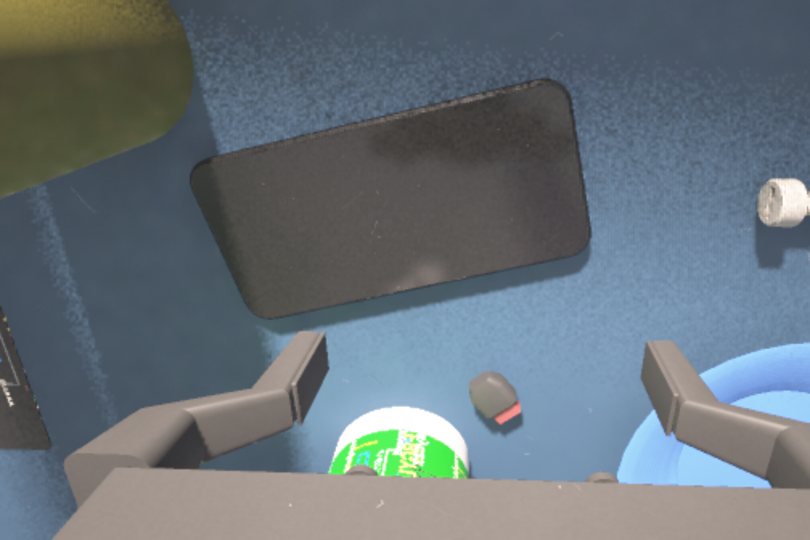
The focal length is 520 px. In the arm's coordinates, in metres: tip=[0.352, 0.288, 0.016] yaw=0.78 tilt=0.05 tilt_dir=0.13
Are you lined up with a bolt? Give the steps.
Bolt: pixel (796, 203)
Spot straight below the gripper: (477, 215)
Error right in the image ≈ 0.120 m
Error up in the image ≈ 0.009 m
Image right, in the arm's axes = (cos(yaw), sin(yaw)) = (cos(0.78), sin(0.78)) = (0.711, 0.703)
Image up, in the arm's axes = (-sin(yaw), cos(yaw)) = (-0.703, 0.711)
Move = error right × image right + error up × image up = 0.120 × (0.711, 0.703) + 0.009 × (-0.703, 0.711) = (0.079, 0.091) m
Goal = tip + move = (0.352, 0.288) + (0.079, 0.091) = (0.431, 0.379) m
Distance to move = √(0.079² + 0.091²) = 0.121 m
Lined up (within 0.02 m)? 0.121 ≥ 0.02, so no
